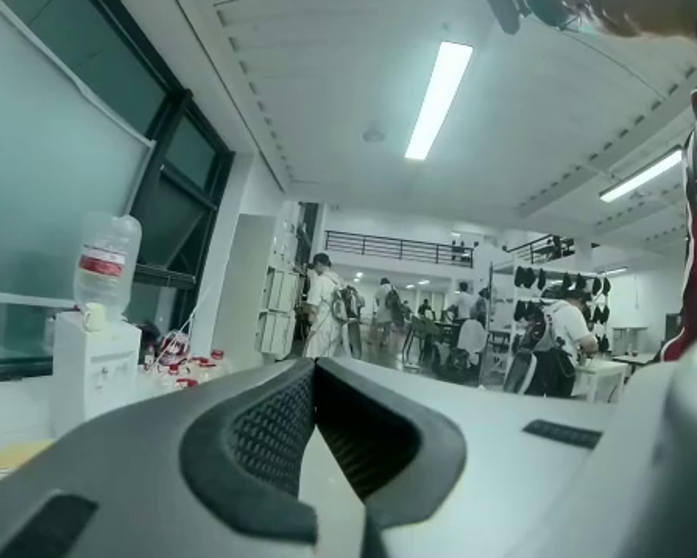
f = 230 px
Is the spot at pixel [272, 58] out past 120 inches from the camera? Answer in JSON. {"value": false}
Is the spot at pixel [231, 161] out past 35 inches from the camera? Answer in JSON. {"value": true}
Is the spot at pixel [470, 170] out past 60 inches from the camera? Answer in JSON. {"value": true}
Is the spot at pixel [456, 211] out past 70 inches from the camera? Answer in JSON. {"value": true}
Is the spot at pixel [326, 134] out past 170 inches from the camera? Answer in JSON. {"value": false}
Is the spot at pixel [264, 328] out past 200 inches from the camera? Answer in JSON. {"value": false}
